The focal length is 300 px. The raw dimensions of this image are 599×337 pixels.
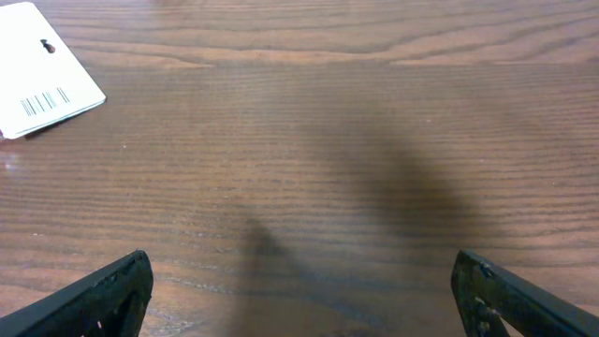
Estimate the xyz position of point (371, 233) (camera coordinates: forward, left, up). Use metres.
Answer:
(0.164, -0.040, -0.036)

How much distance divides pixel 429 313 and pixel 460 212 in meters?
0.058

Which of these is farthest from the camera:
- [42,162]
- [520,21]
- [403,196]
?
[520,21]

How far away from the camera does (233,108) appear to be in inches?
8.55

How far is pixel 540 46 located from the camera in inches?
9.32

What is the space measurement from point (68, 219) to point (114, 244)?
3.6 cm

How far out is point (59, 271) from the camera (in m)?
0.160

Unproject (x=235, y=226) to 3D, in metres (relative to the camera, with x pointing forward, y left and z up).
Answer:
(0.170, 0.034, -0.033)

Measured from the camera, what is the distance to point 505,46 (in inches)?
9.39

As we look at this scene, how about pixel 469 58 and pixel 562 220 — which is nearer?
pixel 562 220

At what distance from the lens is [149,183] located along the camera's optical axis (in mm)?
187

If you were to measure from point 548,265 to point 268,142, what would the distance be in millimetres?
166

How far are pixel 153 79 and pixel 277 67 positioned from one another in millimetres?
98

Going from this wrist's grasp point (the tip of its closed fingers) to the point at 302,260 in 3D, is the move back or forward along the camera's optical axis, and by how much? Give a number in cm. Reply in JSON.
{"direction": "forward", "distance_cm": 6.3}

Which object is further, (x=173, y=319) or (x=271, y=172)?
(x=271, y=172)

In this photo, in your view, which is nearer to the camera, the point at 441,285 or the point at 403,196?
the point at 441,285

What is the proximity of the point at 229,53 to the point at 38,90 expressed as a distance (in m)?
0.147

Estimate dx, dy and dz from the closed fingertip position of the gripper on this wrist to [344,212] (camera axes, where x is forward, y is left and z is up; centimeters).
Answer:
(7.6, -2.7, 0.9)

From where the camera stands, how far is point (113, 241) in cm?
16.8

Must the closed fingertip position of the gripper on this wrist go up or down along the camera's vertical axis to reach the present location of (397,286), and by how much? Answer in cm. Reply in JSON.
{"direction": "down", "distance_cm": 2.4}

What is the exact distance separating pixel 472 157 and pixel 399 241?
0.245 ft

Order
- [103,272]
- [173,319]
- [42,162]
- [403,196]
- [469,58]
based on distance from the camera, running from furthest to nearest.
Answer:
[469,58] > [42,162] > [403,196] > [173,319] > [103,272]

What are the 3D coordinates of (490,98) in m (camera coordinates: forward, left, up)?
(0.210, -0.135, 0.048)

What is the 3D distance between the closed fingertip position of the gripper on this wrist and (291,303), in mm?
61

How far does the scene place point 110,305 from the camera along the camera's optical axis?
7.6 centimetres

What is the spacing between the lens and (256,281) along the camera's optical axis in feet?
0.503

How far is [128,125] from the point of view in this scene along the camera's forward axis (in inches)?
8.39
